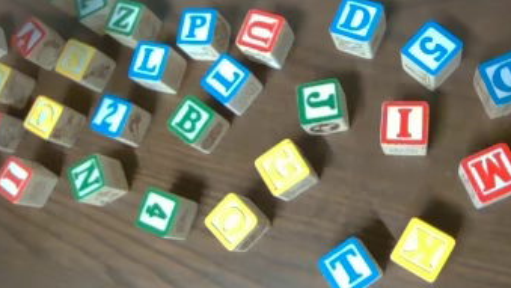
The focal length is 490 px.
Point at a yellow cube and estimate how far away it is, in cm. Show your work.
Location: (425, 246)
Endpoints: (402, 238), (445, 262)
Size in the image = √((445 − 402)² + (262 − 238)²) = 49 px
True size ≈ 2.9 cm
Depth = focal length × true size ÷ size in the image = 490 × 2.9 ÷ 49 = 29.0 cm
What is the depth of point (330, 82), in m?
0.338
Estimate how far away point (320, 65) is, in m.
0.375
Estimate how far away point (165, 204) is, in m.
0.354
